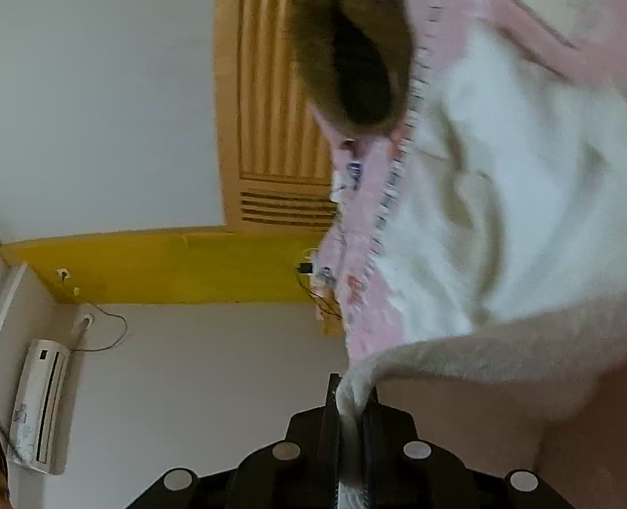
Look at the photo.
**What depth does the camera see point (331,314) at in feet?**
Roughly 5.5 feet.

**Estimate the distance from the camera to point (89,418). In feet, please.**
The depth is 5.0 feet.

**What's the distance from my viewpoint to point (253,385) in feet?**
It's 5.9 feet away.

